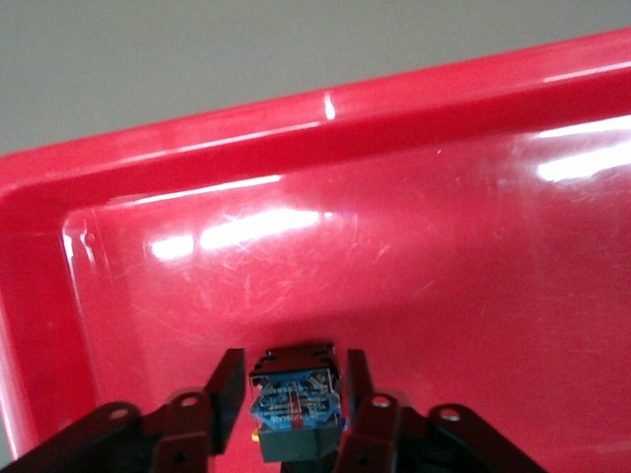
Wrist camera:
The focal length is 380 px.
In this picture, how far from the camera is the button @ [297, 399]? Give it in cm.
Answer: 14.9
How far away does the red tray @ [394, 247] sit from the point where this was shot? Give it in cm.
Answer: 16.6
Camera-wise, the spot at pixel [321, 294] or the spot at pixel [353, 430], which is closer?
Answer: spot at pixel [353, 430]
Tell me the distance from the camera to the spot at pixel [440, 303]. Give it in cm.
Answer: 16.6
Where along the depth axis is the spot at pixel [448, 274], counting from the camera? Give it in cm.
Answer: 16.5
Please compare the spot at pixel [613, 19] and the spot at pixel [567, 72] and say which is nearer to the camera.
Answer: spot at pixel [567, 72]
